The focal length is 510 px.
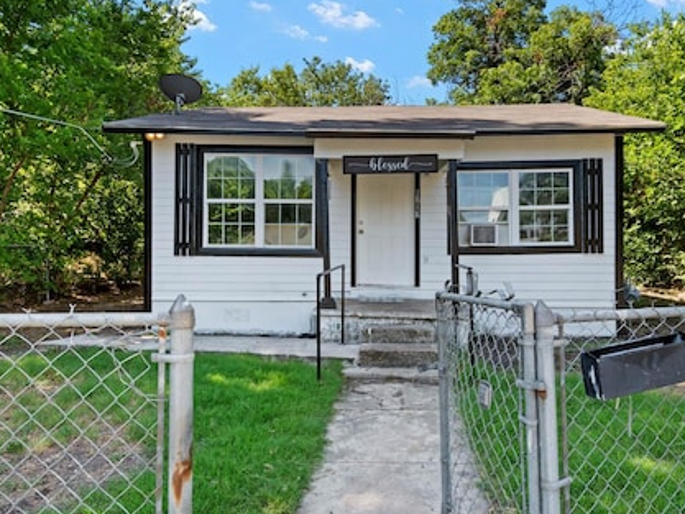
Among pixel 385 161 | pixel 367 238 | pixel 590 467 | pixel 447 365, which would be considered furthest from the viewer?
pixel 367 238

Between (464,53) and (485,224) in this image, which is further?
(464,53)

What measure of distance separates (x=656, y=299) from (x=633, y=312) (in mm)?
10198

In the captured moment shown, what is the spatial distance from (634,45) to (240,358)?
14755mm

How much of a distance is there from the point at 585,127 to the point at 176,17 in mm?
13260

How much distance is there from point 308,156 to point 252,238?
1.53 m

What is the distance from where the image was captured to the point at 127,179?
12797mm

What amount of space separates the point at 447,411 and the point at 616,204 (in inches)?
253

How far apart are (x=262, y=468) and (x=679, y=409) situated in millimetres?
3371

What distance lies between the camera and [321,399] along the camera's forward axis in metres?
4.53

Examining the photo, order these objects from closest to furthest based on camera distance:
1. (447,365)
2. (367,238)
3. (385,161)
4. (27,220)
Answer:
(447,365)
(385,161)
(367,238)
(27,220)

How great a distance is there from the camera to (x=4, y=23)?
8.78m

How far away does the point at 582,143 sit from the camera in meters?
7.48

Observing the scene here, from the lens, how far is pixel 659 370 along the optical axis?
4.70 feet

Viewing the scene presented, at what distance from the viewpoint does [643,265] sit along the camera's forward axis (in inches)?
436

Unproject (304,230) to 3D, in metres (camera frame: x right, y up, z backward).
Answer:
(-0.57, 0.41, -7.87)

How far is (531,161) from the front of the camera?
25.2ft

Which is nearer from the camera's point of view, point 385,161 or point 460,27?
point 385,161

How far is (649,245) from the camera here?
36.0 feet

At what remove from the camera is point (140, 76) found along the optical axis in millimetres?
12405

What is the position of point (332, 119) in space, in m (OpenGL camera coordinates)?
(-0.15, 2.38, -8.75)

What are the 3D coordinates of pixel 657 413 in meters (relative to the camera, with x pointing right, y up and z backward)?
(2.48, -1.22, -3.84)

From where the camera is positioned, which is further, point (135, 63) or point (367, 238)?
point (135, 63)
